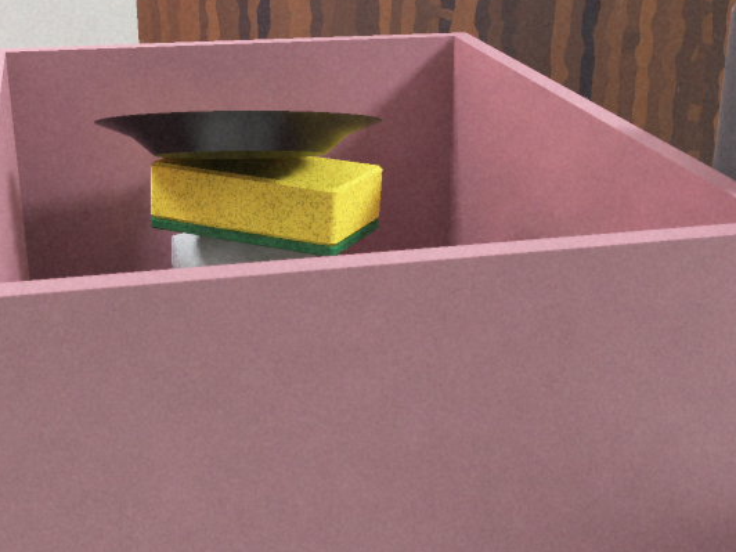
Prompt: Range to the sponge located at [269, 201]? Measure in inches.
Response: 25.7 inches

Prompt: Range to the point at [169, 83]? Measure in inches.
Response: 29.2 inches

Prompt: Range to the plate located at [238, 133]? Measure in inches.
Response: 23.3 inches

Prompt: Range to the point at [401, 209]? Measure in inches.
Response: 31.9 inches

